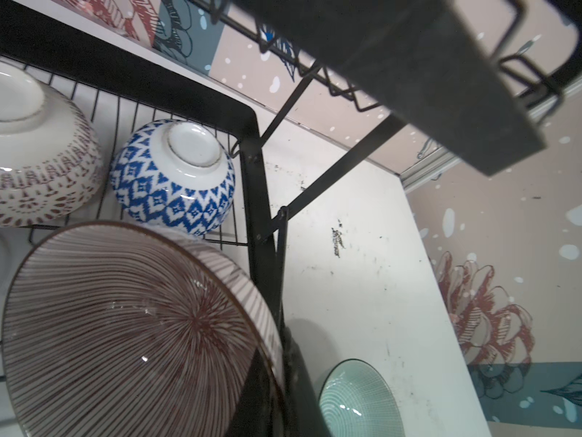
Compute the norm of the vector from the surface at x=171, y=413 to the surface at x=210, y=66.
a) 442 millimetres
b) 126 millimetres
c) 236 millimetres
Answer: a)
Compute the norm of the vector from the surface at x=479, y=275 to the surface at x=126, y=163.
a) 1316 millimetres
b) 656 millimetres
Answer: b)
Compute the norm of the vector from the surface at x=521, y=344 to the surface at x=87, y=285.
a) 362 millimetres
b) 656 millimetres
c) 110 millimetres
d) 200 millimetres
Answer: b)
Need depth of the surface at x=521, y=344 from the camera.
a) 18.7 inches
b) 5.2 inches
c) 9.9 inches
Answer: a)
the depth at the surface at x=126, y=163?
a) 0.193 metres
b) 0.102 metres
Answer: a)
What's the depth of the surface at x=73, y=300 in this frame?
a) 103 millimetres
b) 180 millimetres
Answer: a)
